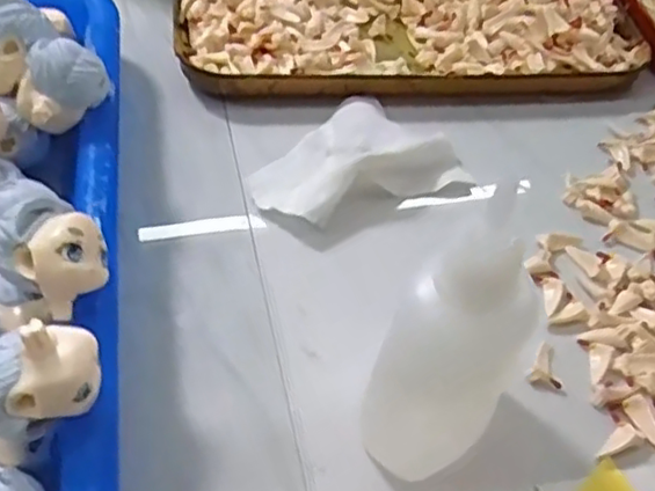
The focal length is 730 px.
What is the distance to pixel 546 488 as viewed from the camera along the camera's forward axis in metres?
0.194

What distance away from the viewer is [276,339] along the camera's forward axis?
220 mm

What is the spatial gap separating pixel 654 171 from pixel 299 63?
14.3cm

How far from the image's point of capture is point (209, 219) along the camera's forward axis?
24.6 centimetres

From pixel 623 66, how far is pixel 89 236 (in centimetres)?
23.3

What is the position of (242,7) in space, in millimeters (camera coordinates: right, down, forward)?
(-35, -98, 301)

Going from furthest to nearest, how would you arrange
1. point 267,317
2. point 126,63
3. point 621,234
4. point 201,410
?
point 126,63
point 621,234
point 267,317
point 201,410

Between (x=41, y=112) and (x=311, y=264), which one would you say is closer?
(x=41, y=112)

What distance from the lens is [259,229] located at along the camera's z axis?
24.5 centimetres

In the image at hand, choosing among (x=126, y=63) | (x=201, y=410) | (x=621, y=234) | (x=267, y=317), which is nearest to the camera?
(x=201, y=410)

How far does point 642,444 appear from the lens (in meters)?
0.204

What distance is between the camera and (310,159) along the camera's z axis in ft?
0.874

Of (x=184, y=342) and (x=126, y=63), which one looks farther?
(x=126, y=63)

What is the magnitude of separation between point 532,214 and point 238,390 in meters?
0.123

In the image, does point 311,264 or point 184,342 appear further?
point 311,264

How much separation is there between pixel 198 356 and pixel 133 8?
0.586ft

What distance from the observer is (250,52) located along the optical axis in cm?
28.8

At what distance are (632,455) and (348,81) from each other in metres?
0.167

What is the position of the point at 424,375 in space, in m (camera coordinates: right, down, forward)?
(0.022, 0.029, 0.162)

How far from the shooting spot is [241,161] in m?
0.267

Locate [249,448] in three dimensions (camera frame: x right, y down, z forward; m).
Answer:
(-0.021, 0.055, 0.198)

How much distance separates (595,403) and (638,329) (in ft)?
0.098

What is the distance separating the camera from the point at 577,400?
0.214 meters
